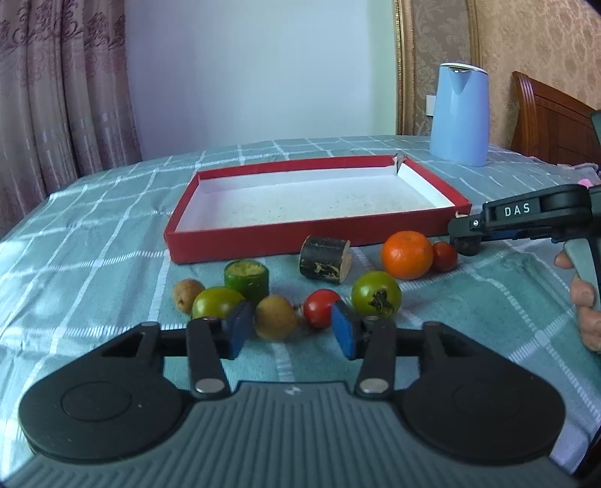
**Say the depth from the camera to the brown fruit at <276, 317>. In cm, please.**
15.9

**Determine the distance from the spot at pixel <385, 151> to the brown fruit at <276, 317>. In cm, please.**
53.6

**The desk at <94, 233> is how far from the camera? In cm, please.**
31.4

